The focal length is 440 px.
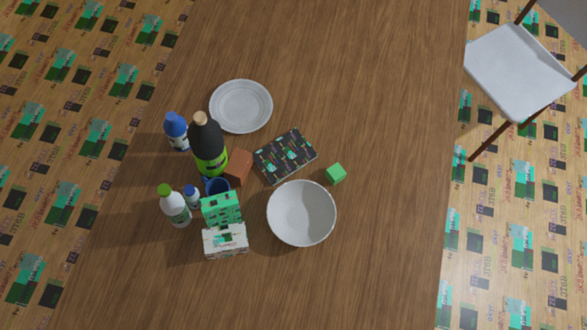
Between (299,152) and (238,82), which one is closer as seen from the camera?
(299,152)

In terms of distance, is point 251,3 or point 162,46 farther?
point 162,46

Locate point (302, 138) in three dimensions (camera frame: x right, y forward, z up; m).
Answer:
(0.027, 1.354, 0.082)

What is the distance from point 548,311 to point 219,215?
5.733 feet

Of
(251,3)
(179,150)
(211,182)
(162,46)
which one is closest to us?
(211,182)

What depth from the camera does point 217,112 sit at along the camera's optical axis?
137.9 centimetres

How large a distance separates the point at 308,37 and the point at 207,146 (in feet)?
2.153

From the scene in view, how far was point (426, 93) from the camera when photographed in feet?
4.809

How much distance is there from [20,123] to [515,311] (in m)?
2.611

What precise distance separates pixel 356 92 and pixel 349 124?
122 millimetres

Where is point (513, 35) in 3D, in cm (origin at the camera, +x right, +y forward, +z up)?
(105.4, 210.3, 61.9)

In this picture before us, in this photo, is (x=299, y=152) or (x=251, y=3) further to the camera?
(x=251, y=3)

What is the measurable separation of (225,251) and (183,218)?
0.147 meters

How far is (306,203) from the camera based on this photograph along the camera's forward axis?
1.282 metres

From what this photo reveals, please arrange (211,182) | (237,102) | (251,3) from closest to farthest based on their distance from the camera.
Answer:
(211,182) < (237,102) < (251,3)

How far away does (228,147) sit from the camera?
1346mm

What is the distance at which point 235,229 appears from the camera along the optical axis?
45.96 inches

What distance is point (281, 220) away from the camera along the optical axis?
1.253 m

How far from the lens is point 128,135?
2285 millimetres

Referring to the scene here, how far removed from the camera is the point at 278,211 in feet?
4.127

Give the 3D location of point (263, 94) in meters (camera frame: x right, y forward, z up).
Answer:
(-0.096, 1.413, 0.226)

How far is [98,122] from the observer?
230.8 cm

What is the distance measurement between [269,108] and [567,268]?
67.99 inches
